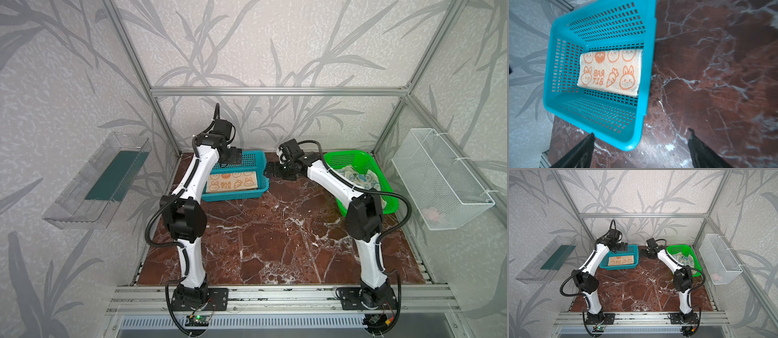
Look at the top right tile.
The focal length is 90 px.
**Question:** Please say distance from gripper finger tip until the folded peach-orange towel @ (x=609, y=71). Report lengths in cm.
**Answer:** About 24.3 cm

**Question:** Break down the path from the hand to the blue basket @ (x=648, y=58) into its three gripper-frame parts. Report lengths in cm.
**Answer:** Right 1.5 cm, up 5.6 cm, forward 8.5 cm

